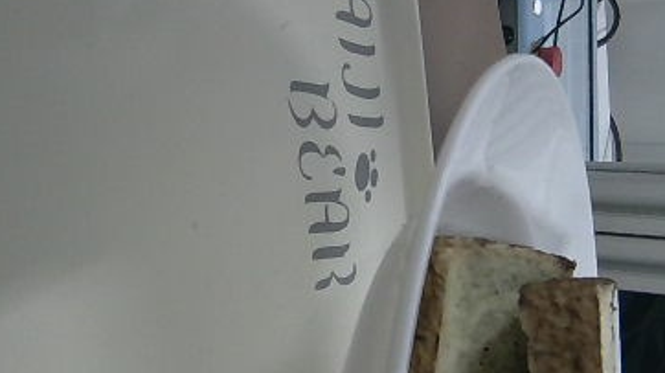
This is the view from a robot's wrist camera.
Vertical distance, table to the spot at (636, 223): 77 mm
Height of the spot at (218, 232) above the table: 0 mm
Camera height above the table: 160 mm
